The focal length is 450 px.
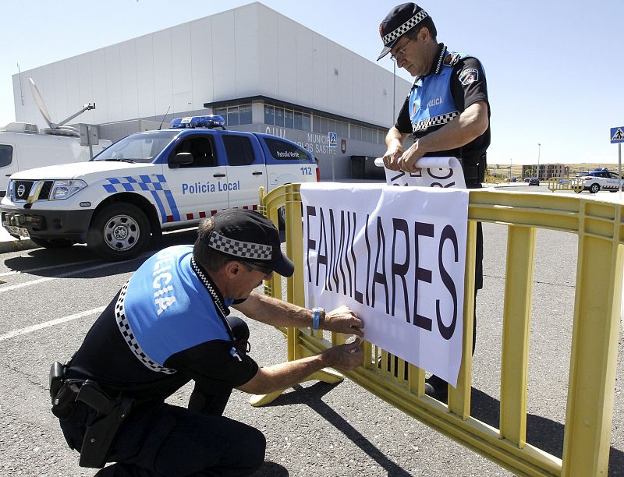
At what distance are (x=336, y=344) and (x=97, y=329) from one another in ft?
3.83

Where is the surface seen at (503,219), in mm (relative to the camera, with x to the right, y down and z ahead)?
(600, -60, 1416)

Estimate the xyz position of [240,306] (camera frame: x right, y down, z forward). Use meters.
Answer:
(-0.36, 0.34, 2.27)

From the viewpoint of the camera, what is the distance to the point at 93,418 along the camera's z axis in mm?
1607

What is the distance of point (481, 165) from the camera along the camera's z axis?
2.38 metres

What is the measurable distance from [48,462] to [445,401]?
1.86 m

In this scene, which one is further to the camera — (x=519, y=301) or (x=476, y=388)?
(x=476, y=388)

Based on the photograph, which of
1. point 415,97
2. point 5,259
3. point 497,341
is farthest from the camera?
point 5,259

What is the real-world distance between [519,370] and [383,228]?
27.7 inches

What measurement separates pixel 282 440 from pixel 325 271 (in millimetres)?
851

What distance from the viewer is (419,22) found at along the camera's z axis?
224cm

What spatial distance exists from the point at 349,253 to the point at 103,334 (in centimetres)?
107

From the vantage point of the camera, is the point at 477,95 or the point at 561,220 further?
the point at 477,95

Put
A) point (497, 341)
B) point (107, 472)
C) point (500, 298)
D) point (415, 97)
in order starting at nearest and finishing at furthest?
point (107, 472)
point (415, 97)
point (497, 341)
point (500, 298)

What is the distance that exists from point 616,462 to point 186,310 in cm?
196

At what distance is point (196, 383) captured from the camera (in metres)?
2.04

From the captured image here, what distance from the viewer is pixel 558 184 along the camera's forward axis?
4284 centimetres

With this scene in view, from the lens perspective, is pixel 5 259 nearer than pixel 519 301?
No

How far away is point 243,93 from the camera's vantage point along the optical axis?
2695 cm

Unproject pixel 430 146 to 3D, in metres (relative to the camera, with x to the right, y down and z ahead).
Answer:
(0.54, -0.42, 2.06)

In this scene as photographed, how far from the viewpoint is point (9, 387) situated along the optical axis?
267cm

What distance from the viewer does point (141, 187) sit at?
20.5 feet

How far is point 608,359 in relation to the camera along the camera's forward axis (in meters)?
1.19
